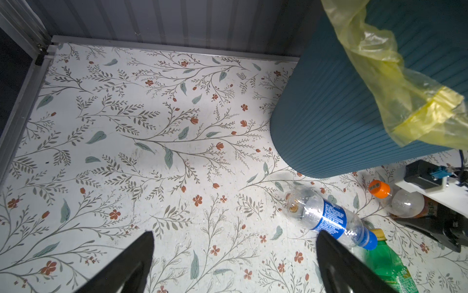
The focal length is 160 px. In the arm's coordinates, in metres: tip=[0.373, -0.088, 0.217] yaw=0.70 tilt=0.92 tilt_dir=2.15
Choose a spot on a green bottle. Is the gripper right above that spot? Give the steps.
Green bottle: pixel (382, 260)
Spot straight below the gripper: (213, 234)
Gap right in the picture ~ 0.289 m
Gap up in the picture ~ -0.040 m
Picture right, in the arm's axes = (cos(yaw), sin(yaw)) = (cos(0.70), sin(0.70)) = (0.765, 0.644)
Picture up, in the arm's axes = (-sin(yaw), cos(yaw)) = (-0.644, 0.765)
Move = gap right * picture right + gap up * picture up = 0.289 * (0.765, 0.644) + (-0.040) * (-0.644, 0.765) = (0.247, 0.156) m
New position = tip + move = (0.373, -0.088) + (0.247, 0.156) = (0.620, 0.068) m
Length of the move = sqrt(0.247**2 + 0.156**2) = 0.292 m
Lined up (within 0.02 m)? 0.292 >= 0.02, so no
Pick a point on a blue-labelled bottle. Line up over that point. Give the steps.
Blue-labelled bottle: pixel (319, 215)
Spot straight below the gripper: (213, 234)
Gap right in the picture ~ 0.160 m
Gap up in the picture ~ 0.025 m
Picture right, in the arm's axes = (cos(yaw), sin(yaw)) = (cos(0.70), sin(0.70)) = (0.765, 0.644)
Picture up, in the arm's axes = (-sin(yaw), cos(yaw)) = (-0.644, 0.765)
Move = gap right * picture right + gap up * picture up = 0.160 * (0.765, 0.644) + 0.025 * (-0.644, 0.765) = (0.106, 0.122) m
New position = tip + move = (0.373, -0.088) + (0.106, 0.122) = (0.479, 0.034) m
Length of the move = sqrt(0.106**2 + 0.122**2) = 0.162 m
Lined up already (within 0.02 m)? 0.162 >= 0.02, so no
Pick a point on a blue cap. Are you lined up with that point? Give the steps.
Blue cap: pixel (371, 245)
Spot straight below the gripper: (213, 234)
Gap right in the picture ~ 0.260 m
Gap up in the picture ~ -0.017 m
Picture right, in the arm's axes = (cos(yaw), sin(yaw)) = (cos(0.70), sin(0.70)) = (0.765, 0.644)
Picture up, in the arm's axes = (-sin(yaw), cos(yaw)) = (-0.644, 0.765)
Move = gap right * picture right + gap up * picture up = 0.260 * (0.765, 0.644) + (-0.017) * (-0.644, 0.765) = (0.210, 0.154) m
New position = tip + move = (0.373, -0.088) + (0.210, 0.154) = (0.583, 0.066) m
Length of the move = sqrt(0.210**2 + 0.154**2) = 0.260 m
Lined up (within 0.02 m)? 0.260 >= 0.02, so no
